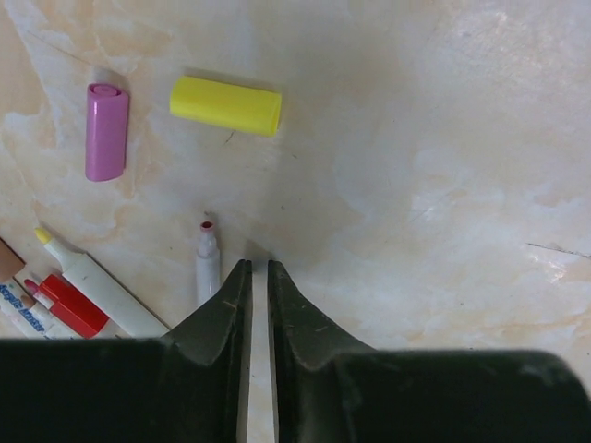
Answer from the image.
> To make 'the red pen cap located at (x=76, y=311) is ___ the camera than the yellow cap located at (x=241, y=108)' false, which would you put in the blank, farther from or closer to? Return JSON.
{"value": "closer to"}
> To reach the red pen cap located at (x=76, y=311) from the image centre, should the gripper move towards or away from the image's right edge? Return JSON.
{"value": "away from"}
> If the photo were rotated 180 degrees, which side of the red pen cap located at (x=76, y=311) would the yellow cap located at (x=241, y=108) be on, left or right? Return JSON.
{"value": "left"}
> For an observer way out past the yellow cap located at (x=241, y=108) and the red pen cap located at (x=76, y=311), facing the camera, which would be the background object, the yellow cap located at (x=241, y=108) or the red pen cap located at (x=76, y=311)? Return JSON.
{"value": "the yellow cap"}
